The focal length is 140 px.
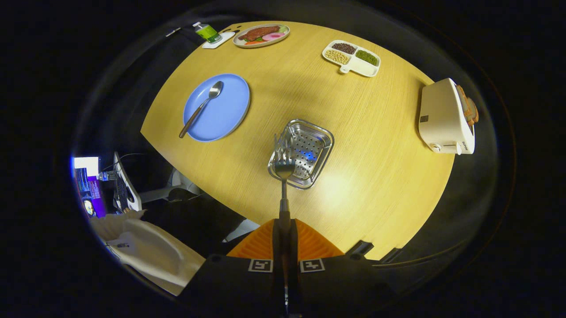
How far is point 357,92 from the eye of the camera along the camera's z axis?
0.267 m

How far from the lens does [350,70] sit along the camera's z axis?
0.865 feet

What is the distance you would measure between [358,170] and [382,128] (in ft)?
0.409

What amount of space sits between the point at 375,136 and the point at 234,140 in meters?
0.316

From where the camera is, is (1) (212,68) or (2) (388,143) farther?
(1) (212,68)

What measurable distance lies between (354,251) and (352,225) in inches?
3.55

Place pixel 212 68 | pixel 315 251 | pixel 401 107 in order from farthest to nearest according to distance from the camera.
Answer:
pixel 212 68, pixel 401 107, pixel 315 251

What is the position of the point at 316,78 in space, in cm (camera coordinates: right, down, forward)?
(7.4, -23.5, 28.1)

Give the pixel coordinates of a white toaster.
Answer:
[444,119]

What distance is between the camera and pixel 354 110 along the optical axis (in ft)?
0.892

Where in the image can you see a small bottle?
(207,32)

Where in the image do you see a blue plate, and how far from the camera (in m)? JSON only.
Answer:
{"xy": [232, 112], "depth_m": 0.307}

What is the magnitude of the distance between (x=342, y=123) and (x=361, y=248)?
1.152ft

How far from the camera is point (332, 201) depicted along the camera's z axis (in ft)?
0.940

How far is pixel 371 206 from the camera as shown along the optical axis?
0.274 metres

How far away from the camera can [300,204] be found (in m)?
0.294

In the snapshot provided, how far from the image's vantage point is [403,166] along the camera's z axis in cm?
25.8

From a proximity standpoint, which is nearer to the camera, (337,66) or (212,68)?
(337,66)

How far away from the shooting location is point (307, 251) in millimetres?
81

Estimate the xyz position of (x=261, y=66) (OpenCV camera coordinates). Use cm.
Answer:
(-6.6, -30.3, 30.0)

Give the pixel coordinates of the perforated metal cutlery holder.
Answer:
[316,137]

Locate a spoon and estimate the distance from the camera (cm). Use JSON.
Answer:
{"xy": [201, 108], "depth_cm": 30.8}

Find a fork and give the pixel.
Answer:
(284,165)
